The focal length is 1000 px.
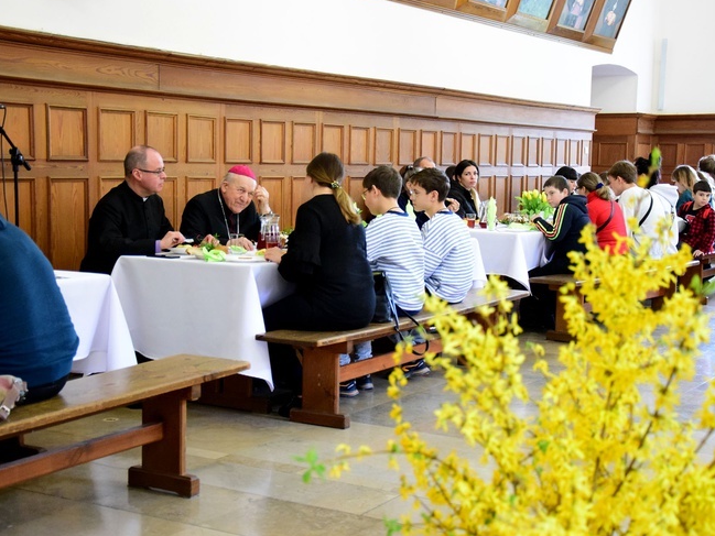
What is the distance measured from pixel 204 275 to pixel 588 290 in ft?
13.1

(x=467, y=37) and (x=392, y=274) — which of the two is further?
(x=467, y=37)

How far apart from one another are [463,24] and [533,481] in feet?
33.6

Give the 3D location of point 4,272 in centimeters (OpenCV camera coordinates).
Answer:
(-117, 1, 333)

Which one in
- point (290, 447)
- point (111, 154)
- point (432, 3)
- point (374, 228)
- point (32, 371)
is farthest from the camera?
point (432, 3)

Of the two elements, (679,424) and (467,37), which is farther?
(467,37)

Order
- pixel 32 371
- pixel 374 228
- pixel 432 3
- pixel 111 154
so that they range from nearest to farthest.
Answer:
1. pixel 32 371
2. pixel 374 228
3. pixel 111 154
4. pixel 432 3

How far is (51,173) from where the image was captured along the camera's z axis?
6.91 meters

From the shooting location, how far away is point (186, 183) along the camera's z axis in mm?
8073

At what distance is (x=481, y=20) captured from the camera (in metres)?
11.5

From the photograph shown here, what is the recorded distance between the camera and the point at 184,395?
4.03 m

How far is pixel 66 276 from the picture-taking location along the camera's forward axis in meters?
4.77

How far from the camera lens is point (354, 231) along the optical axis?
521 cm

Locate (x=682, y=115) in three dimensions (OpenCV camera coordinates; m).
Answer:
(5.18, -2.44, 15.88)

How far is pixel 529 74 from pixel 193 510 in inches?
385

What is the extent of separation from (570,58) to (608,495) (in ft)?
41.8

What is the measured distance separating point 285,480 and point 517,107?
29.4 feet

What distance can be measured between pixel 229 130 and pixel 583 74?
7102 millimetres

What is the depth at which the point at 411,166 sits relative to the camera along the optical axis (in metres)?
9.66

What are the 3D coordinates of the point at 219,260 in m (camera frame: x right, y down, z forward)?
(-0.74, -0.04, 5.40)

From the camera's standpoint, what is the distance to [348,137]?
9.75 m

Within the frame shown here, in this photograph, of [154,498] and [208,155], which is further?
[208,155]

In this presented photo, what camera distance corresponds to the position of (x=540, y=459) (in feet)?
4.80
